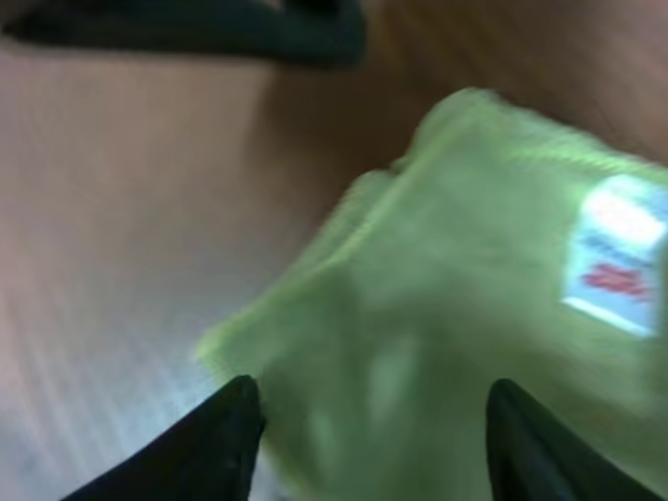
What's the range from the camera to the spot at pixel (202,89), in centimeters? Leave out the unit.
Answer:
18.7
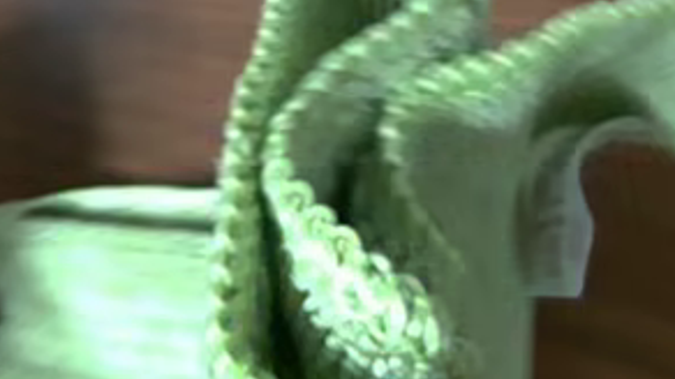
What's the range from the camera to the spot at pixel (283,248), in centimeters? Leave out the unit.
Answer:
8.3
